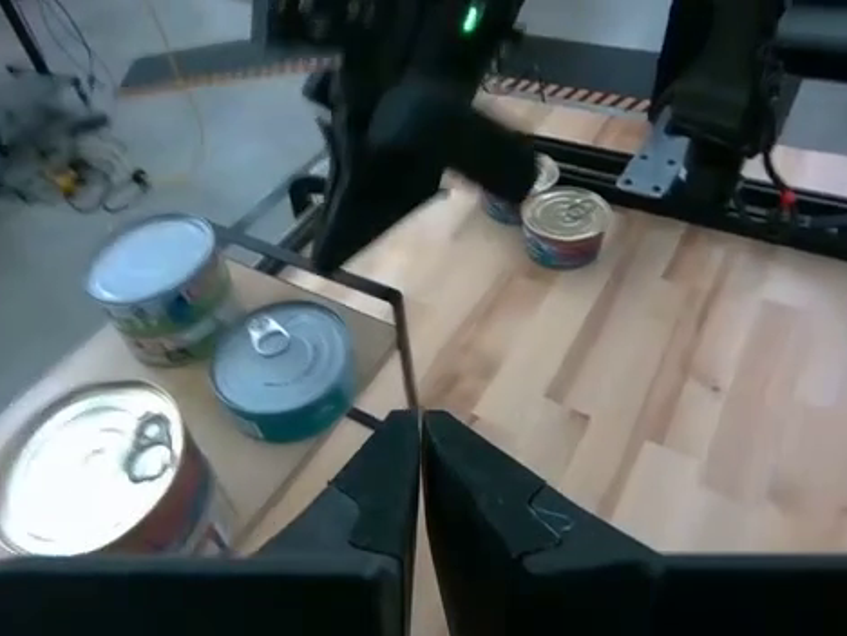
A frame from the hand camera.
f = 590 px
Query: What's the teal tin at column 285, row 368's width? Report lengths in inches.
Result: 3.3 in
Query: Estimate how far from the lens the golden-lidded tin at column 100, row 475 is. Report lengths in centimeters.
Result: 24.3 cm
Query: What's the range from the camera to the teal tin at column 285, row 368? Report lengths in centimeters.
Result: 33.7 cm
